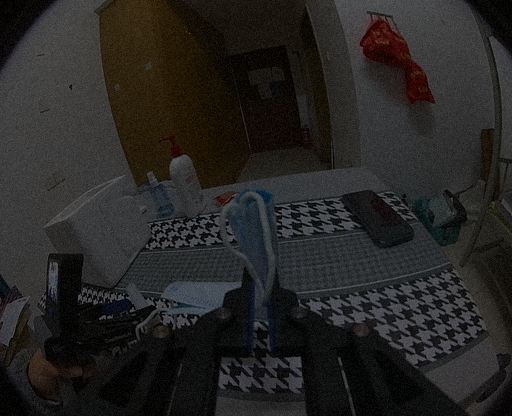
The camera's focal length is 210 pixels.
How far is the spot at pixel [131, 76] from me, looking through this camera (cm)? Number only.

114.7

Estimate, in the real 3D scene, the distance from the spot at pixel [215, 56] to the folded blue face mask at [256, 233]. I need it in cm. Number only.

322.7

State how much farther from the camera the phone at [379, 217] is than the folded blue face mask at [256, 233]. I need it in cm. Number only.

20.9

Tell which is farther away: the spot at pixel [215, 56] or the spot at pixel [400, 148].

spot at pixel [215, 56]

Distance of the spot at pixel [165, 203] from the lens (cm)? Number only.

51.2

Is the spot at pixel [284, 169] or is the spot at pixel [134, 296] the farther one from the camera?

spot at pixel [284, 169]

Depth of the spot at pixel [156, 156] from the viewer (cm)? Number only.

149.8

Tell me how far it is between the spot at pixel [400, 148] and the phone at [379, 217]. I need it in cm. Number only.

120.8

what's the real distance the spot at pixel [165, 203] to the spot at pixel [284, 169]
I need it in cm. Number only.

250.7

